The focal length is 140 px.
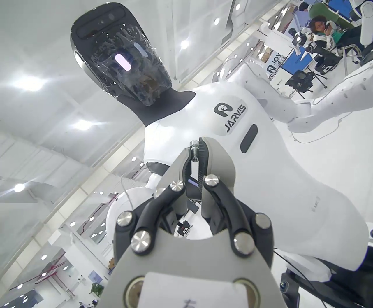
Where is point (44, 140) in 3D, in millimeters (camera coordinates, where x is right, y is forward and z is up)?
(-3472, 2980, 124)

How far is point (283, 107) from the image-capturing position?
49.5 cm

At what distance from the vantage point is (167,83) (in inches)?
13.37

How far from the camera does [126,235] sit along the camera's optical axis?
0.211 ft

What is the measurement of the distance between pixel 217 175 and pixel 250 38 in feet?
23.48

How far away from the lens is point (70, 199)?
161.53 inches

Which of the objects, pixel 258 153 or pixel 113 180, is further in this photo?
pixel 113 180

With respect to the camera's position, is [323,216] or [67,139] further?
[67,139]

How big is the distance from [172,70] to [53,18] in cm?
307.8

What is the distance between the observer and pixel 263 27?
4871 mm

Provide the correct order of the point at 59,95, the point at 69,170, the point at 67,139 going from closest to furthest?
1. the point at 59,95
2. the point at 67,139
3. the point at 69,170

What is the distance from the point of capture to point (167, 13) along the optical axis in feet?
10.45

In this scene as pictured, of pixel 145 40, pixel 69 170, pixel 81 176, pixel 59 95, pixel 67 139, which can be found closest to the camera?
pixel 145 40

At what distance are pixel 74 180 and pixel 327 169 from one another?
598.1 centimetres

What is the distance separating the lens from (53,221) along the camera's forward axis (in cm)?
389.6

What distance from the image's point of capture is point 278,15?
4.75m

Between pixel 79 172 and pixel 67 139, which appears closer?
pixel 67 139

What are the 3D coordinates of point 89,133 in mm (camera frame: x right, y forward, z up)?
(-2846, 3713, 316)

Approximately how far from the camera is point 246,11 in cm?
471.1

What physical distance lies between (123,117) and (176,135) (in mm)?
4495

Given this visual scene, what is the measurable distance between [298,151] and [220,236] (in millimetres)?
2815

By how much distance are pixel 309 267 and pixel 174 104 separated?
1.812ft

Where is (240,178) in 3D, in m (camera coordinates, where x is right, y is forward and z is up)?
(0.090, 0.257, -0.061)
